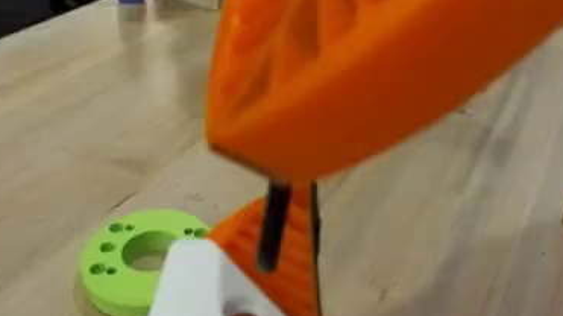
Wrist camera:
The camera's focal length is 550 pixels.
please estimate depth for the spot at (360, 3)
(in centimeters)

around 7.5 cm

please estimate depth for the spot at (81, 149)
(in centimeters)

around 49.5 cm

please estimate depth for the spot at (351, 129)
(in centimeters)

around 7.7 cm

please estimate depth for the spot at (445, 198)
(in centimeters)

around 45.5 cm

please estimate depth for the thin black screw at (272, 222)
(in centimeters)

around 12.7 cm

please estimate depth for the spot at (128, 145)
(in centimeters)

around 50.3 cm

